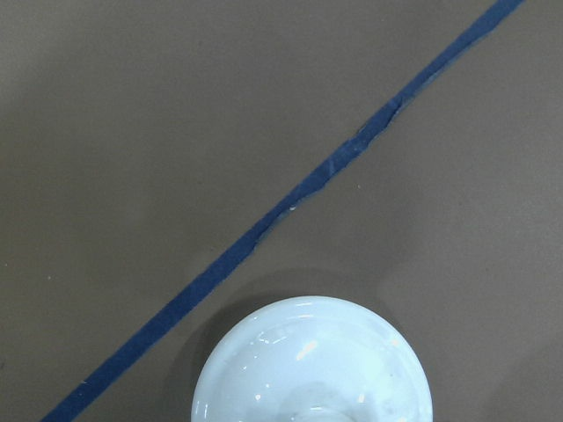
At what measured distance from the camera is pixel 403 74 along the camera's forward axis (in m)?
0.200

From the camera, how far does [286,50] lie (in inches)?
7.78

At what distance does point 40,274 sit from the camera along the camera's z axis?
0.189 m

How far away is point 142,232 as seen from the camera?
0.626 feet

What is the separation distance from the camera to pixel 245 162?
0.194 meters

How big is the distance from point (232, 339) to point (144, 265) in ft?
0.177

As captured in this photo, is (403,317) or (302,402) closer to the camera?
(302,402)

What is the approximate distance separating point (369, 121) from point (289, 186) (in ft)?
0.163

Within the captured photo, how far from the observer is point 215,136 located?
0.637 feet

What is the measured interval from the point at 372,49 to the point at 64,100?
149mm

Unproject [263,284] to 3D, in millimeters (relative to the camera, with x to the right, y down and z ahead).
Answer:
(-9, 34, 193)

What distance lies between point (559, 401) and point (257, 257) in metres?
0.164

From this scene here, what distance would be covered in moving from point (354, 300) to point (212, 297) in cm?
6.7

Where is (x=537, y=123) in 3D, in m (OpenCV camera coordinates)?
(0.127, -0.044, 0.202)

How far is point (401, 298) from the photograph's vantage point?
0.196 m

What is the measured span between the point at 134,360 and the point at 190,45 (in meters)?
0.151

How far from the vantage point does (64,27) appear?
19.3 cm

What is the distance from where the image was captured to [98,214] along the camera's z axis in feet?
0.626

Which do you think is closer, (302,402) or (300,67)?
(302,402)

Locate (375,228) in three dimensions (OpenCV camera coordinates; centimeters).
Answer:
(4.5, 0.7, 19.6)
